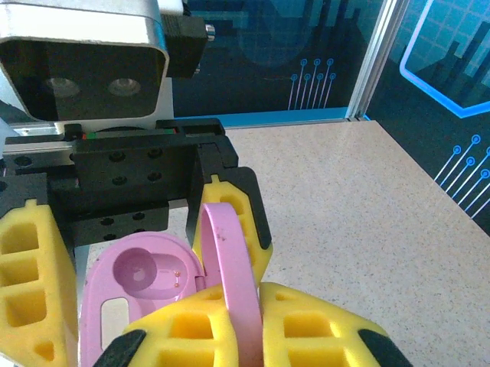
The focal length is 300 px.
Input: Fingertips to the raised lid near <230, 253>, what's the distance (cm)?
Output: 2.3
